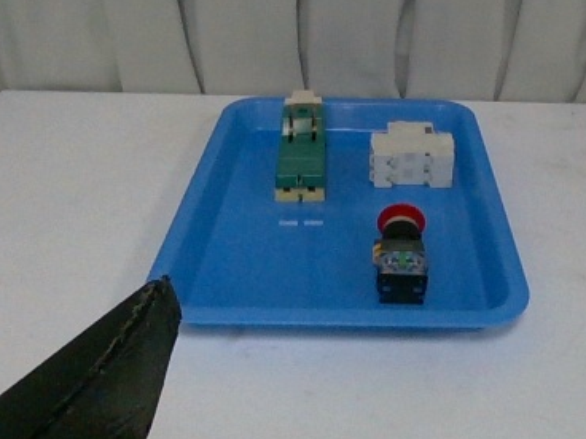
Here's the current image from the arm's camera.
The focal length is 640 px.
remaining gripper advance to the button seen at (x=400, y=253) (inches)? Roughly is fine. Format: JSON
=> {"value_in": 11}
